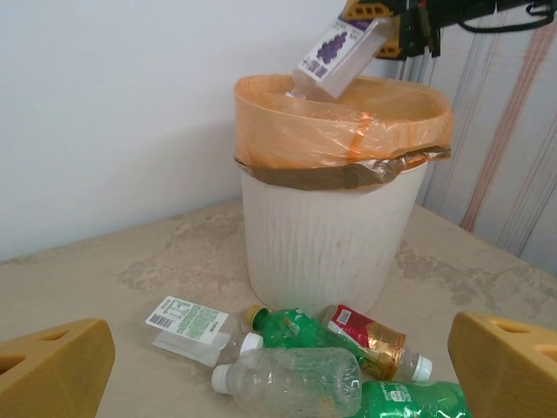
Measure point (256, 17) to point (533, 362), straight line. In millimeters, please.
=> 703 mm
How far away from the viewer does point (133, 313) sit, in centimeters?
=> 48.8 cm
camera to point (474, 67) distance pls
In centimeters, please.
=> 69.7 cm
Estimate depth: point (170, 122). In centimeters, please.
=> 64.6 cm
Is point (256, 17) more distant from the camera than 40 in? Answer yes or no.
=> no
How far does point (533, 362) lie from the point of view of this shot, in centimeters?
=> 6.2 cm
